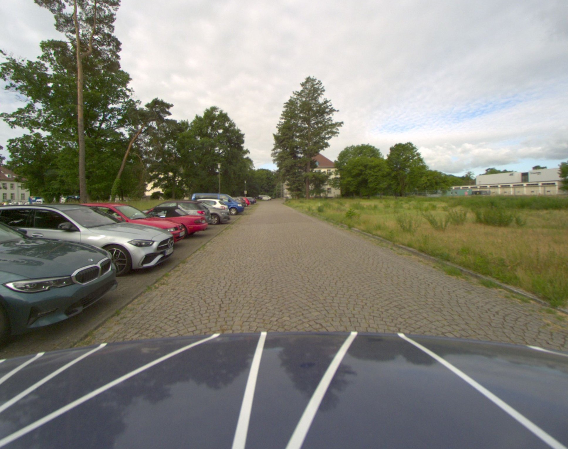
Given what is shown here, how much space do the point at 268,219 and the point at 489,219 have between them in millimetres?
11524

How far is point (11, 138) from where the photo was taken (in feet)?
173

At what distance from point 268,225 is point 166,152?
50.1m

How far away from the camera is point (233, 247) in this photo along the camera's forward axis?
8877mm

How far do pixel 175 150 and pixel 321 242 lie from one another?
57.0 m

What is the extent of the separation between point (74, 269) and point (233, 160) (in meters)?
71.6

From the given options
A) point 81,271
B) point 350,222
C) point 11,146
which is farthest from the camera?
point 11,146

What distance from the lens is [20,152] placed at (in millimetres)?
55942

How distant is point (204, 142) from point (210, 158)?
4.97 metres

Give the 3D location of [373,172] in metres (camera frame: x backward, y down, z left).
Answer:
(-63.55, -12.38, -20.87)

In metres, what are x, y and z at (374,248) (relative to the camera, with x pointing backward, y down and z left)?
(-8.56, 0.69, -2.76)

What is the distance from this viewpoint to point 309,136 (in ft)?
206

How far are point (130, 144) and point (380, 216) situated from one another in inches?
1698

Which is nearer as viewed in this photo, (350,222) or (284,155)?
(350,222)

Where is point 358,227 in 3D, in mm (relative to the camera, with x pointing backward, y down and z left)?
(-12235, 105, -3281)

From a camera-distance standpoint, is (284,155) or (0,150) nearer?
(0,150)

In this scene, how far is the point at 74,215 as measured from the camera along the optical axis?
583 cm

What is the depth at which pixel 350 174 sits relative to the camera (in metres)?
70.9

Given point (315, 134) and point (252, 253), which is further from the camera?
point (315, 134)

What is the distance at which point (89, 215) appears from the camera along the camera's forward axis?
621 cm

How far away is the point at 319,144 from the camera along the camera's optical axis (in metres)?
59.8

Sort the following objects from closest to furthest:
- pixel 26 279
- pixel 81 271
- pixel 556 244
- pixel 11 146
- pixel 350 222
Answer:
1. pixel 26 279
2. pixel 81 271
3. pixel 556 244
4. pixel 350 222
5. pixel 11 146

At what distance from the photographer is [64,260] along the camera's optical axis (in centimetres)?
366
